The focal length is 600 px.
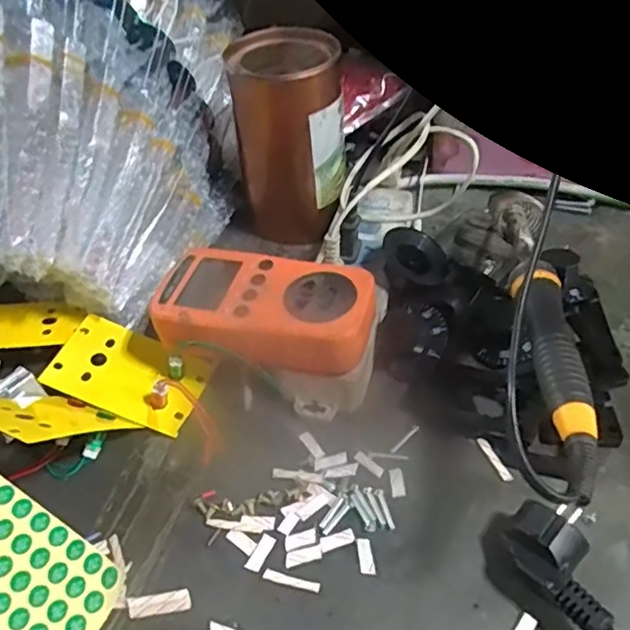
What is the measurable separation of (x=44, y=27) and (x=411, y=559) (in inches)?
13.74

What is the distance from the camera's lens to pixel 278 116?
0.434 m

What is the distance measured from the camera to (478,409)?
355 mm

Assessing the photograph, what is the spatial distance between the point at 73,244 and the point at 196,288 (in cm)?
8.2

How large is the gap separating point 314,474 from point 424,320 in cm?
12.1

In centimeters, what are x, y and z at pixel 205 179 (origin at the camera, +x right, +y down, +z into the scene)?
(-8.7, -10.8, 47.5)

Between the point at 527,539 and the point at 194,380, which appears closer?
the point at 527,539

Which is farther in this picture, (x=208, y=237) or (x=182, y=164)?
(x=208, y=237)

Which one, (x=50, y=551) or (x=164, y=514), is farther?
(x=164, y=514)

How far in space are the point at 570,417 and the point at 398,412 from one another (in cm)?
13.2

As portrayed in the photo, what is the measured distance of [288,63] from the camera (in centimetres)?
42.4

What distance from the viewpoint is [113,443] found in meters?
0.367

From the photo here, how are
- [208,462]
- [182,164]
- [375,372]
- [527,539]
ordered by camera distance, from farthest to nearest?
[182,164] → [375,372] → [208,462] → [527,539]

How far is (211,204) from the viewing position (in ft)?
1.604

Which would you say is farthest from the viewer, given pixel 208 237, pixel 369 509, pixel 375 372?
pixel 208 237

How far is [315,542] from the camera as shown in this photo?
12.24 inches

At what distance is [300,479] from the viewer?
1.098 feet

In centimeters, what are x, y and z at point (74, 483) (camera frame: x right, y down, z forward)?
(-14.2, 9.9, 35.2)

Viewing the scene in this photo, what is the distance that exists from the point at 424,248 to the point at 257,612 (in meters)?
0.243

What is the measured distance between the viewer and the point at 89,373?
38.6 cm

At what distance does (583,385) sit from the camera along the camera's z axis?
0.259 meters

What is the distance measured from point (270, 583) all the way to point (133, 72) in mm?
327

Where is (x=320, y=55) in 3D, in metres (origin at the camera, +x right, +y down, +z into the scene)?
(0.004, -0.185, 0.427)
